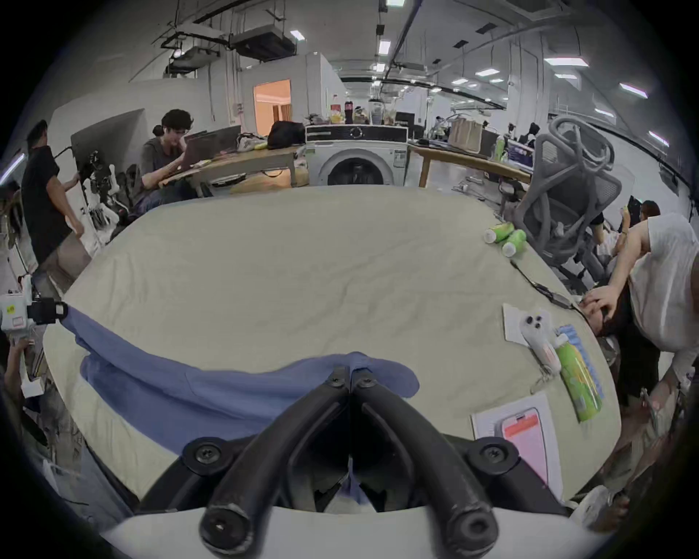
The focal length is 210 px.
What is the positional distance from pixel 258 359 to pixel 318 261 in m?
0.239

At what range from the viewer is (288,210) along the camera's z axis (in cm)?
66.5

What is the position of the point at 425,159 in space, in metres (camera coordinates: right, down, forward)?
(0.454, -0.721, 1.058)

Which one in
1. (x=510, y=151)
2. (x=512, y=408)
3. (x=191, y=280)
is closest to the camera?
(x=512, y=408)

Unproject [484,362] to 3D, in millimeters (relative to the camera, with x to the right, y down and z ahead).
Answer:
(208, 127, 259)

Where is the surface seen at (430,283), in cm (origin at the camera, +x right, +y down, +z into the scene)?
(16.0, 0.7, 38.8)

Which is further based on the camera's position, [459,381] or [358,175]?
[358,175]

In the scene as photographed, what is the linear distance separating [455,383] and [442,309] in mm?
137

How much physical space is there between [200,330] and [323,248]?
1.043 feet

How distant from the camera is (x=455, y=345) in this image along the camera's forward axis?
0.285 meters

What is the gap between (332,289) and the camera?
0.379 metres

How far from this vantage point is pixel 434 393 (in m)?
0.233

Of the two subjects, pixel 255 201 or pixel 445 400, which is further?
pixel 255 201

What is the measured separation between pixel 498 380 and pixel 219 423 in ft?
1.262

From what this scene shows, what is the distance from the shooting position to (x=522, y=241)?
1.632ft

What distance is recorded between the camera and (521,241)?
0.493 m

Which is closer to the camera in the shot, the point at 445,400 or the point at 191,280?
the point at 445,400

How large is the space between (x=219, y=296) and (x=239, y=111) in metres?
6.546

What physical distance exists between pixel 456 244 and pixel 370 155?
33.43 inches

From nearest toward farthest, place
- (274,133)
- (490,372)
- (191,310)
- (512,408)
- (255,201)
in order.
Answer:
(512,408), (490,372), (191,310), (255,201), (274,133)

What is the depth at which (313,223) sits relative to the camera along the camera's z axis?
58.2 cm

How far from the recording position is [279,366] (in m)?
0.265

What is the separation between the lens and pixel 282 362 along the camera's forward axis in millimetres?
269
